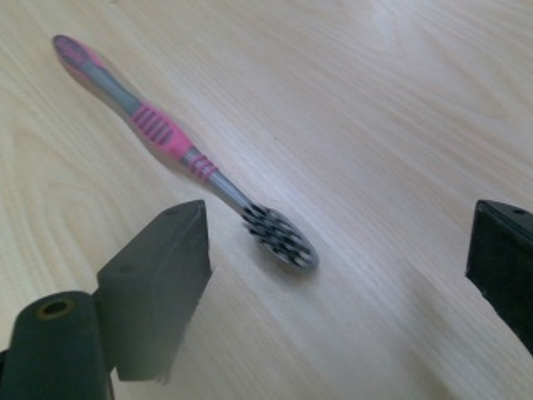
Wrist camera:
Quick check: width of the ribbed pink handle @ <155, 125>, in cm?
Answer: 1.3 cm.
Which one's nearer, the ribbed pink handle @ <155, 125> or the toothbrush?
Options: the ribbed pink handle | the toothbrush
Answer: the toothbrush
need distance the toothbrush @ <268, 225> to the ribbed pink handle @ <155, 125>
Options: 3.2 cm | 7.0 cm | 1.5 cm
Answer: 7.0 cm
